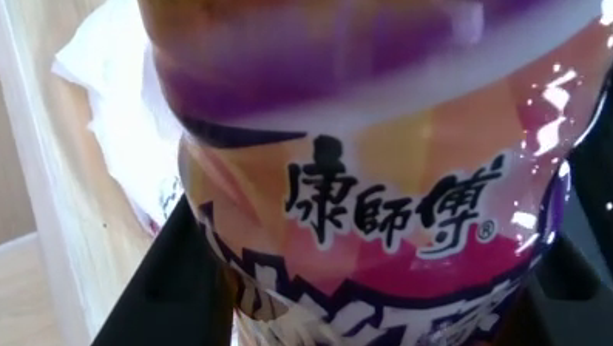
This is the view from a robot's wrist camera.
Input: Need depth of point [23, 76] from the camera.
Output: Depth: 38.9 cm.
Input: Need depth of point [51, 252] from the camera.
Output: Depth: 34.6 cm.
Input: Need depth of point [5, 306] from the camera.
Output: Depth: 32.0 cm.
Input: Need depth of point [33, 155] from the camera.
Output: Depth: 36.6 cm.
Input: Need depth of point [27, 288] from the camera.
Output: Depth: 32.0 cm.
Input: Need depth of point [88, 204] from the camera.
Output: Depth: 40.7 cm.
